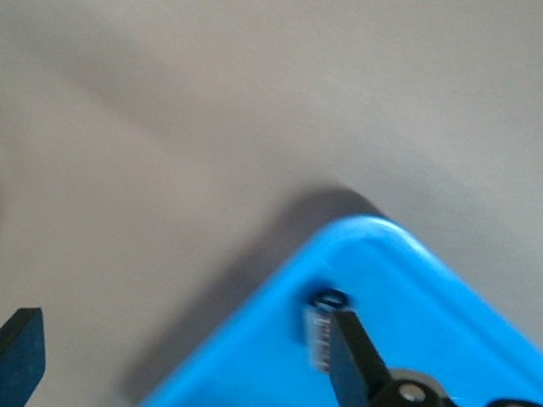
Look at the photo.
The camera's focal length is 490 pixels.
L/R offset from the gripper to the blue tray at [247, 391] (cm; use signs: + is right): 3.2
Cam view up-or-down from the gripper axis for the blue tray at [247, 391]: down
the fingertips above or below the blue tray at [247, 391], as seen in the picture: above
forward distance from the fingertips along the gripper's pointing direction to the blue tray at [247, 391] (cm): 16.8
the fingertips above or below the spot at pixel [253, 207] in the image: below
